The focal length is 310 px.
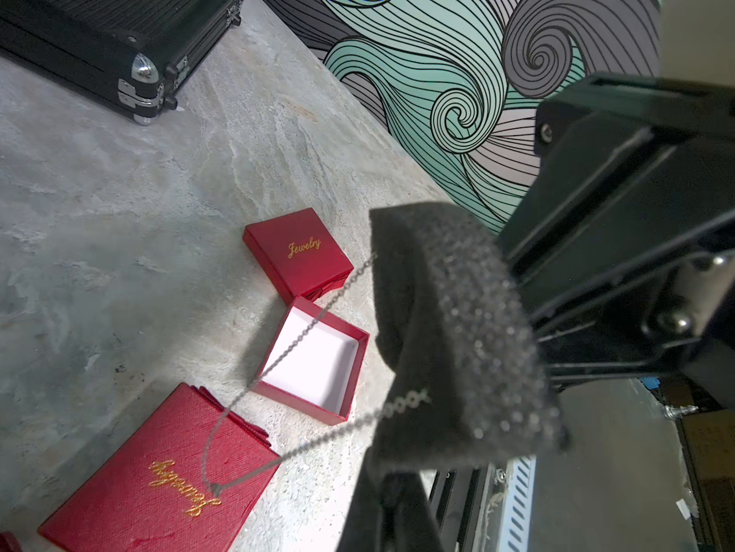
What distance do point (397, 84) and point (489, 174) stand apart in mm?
244

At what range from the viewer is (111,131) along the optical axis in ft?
1.018

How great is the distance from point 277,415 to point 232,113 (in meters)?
0.342

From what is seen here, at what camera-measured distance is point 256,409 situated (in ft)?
0.846

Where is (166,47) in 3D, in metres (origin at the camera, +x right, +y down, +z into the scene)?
(-0.192, -0.205, 0.313)

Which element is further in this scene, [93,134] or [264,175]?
[264,175]

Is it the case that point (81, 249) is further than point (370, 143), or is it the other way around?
point (370, 143)

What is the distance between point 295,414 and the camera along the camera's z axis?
272 millimetres

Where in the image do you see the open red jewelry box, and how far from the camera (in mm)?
(313, 360), 301 mm

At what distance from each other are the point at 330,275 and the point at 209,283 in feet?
0.372

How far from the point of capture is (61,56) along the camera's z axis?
289 mm

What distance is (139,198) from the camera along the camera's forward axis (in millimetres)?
293

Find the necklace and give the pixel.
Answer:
(214, 488)

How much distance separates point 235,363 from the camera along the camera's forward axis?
266mm

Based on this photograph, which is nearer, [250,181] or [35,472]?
[35,472]

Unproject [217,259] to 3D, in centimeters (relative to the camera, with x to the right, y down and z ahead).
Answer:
(-14.2, -1.4, 30.2)

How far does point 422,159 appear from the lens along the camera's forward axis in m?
0.655

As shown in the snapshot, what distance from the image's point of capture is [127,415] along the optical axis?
218 mm

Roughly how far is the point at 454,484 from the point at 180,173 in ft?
1.335
